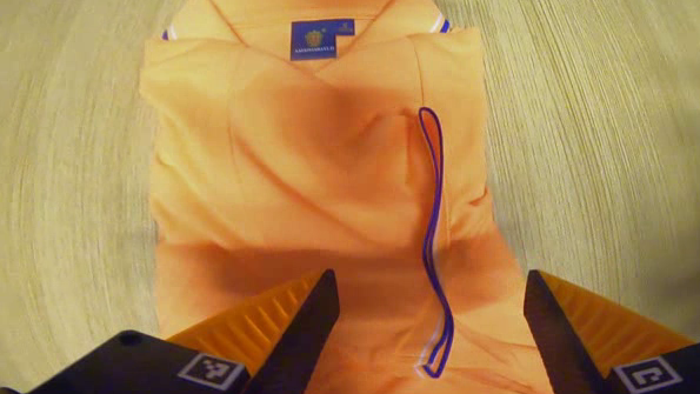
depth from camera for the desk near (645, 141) Approximately 212 mm.
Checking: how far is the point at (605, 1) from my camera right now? It's 234 mm away.
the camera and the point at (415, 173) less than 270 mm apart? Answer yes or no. Yes.
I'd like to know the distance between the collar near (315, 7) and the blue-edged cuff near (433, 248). Straight line: 185 mm.
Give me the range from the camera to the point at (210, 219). Roughly 195 mm from the viewpoint.
